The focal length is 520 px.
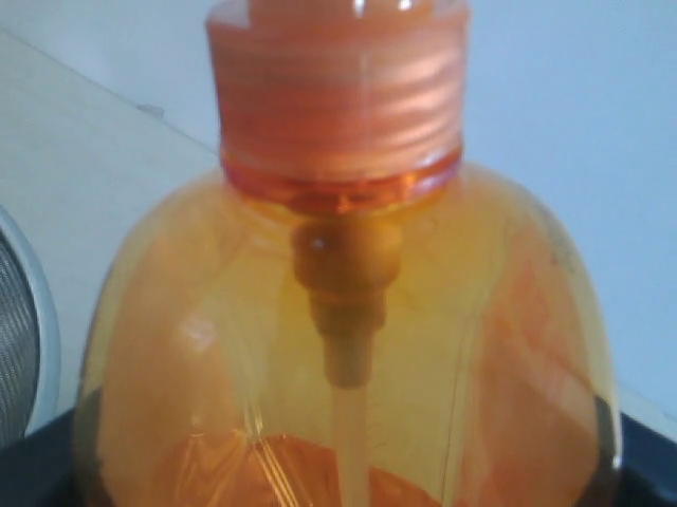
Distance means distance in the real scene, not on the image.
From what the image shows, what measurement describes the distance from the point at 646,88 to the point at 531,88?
75 mm

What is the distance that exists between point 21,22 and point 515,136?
376mm

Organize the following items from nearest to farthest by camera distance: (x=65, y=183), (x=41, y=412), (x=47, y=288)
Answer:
(x=41, y=412)
(x=47, y=288)
(x=65, y=183)

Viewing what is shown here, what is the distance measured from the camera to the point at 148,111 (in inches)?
16.45

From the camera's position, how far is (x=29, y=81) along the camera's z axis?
1.217ft

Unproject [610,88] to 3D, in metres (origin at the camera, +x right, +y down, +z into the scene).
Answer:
(0.187, -0.098, 0.360)

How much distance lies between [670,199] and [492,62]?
17.6cm

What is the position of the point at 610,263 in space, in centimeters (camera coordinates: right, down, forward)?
(22.8, 2.6, 43.8)

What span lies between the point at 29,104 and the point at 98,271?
5.90 inches

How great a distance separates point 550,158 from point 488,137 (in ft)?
0.16

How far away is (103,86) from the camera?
411 mm

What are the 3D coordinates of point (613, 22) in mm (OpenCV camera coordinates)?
(176, -134, 337)

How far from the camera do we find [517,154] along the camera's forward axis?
0.40 meters

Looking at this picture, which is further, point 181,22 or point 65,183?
point 181,22

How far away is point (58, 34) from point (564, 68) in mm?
364

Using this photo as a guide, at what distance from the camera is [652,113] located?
36.5cm

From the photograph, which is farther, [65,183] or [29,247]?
[65,183]

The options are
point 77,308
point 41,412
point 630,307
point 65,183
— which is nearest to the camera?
point 41,412

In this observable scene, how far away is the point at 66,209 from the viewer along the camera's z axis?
0.30 meters

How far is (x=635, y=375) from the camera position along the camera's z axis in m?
0.50

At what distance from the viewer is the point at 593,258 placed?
436 millimetres

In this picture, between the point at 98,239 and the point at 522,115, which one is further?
the point at 522,115

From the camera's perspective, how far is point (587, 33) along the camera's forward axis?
13.48 inches
